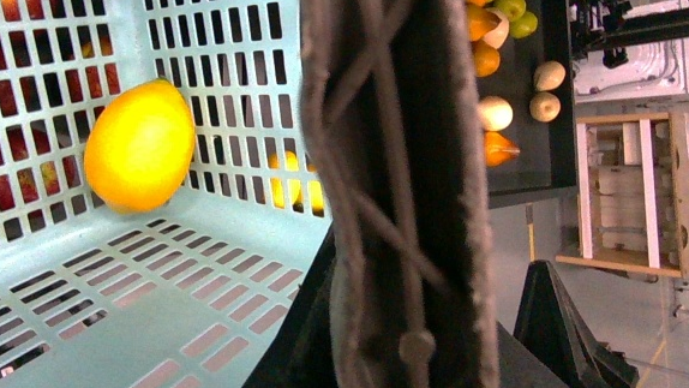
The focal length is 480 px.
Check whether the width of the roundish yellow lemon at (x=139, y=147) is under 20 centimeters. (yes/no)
Yes

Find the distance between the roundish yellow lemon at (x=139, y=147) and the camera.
The roundish yellow lemon at (x=139, y=147) sits about 28.2 centimeters away.

